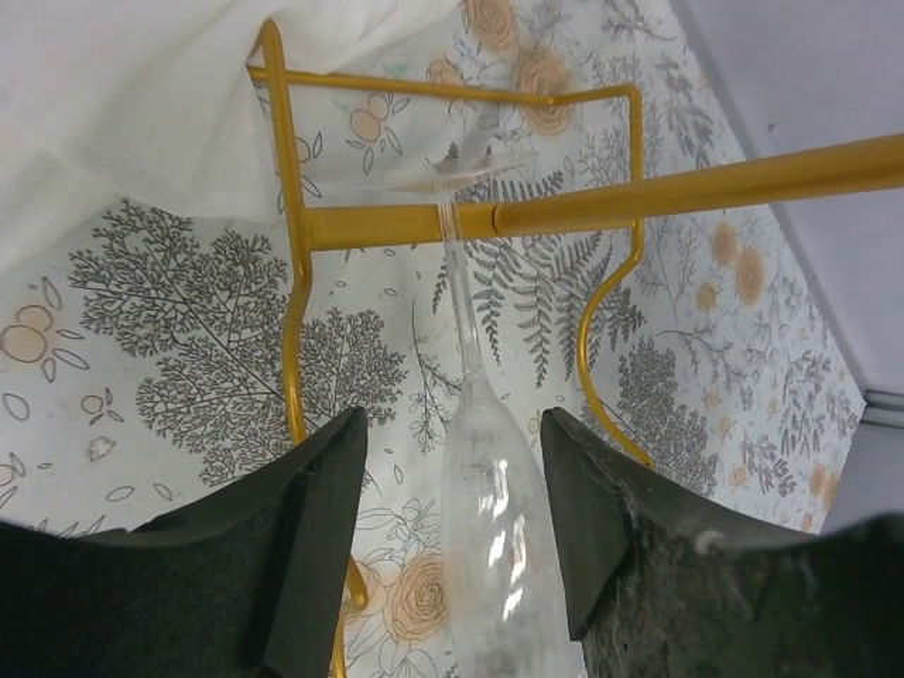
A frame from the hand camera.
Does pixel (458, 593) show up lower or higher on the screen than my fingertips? Lower
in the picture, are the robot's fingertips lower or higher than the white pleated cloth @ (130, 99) Lower
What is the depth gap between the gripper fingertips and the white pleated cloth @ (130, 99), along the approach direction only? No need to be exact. Approximately 5 cm
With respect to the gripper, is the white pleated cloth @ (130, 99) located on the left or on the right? Left
